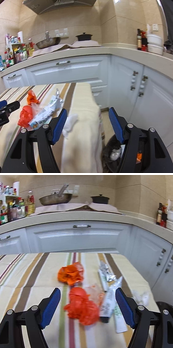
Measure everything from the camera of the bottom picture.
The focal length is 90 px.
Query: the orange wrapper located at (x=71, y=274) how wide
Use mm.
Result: 51 mm
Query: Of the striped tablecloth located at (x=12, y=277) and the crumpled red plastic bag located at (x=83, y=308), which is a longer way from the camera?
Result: the striped tablecloth
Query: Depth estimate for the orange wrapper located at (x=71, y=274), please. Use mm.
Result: 228 mm
